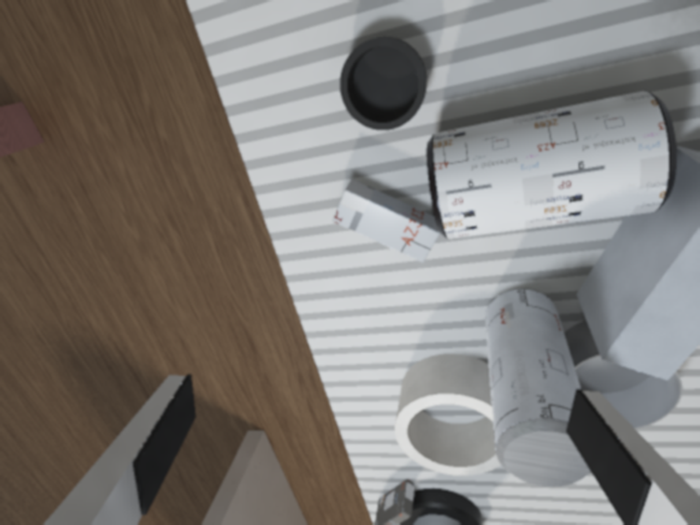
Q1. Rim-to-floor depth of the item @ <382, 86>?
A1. ~16 millimeters.

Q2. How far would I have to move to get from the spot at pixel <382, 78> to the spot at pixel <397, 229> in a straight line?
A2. ~99 millimeters.

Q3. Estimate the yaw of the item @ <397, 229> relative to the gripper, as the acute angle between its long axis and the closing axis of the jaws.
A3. ~20°.

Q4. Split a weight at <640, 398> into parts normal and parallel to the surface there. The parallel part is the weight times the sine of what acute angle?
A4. ~90°.

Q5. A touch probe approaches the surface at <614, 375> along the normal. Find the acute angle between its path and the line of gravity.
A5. ~0°.

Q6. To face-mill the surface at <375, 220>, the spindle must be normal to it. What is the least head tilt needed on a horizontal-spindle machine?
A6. ~90°.

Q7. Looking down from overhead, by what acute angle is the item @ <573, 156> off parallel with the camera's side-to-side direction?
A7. ~15°.

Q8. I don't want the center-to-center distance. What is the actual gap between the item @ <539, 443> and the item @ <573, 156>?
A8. ~67 millimeters.

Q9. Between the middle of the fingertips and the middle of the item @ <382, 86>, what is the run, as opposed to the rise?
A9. ~63 millimeters.

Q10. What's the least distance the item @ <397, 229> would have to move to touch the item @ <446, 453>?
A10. ~104 millimeters.

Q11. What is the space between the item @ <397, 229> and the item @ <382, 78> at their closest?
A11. ~45 millimeters.

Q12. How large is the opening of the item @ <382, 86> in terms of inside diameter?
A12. ~44 millimeters.

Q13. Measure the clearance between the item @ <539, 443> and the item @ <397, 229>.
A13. ~67 millimeters.

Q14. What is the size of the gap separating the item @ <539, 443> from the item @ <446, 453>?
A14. ~31 millimeters.

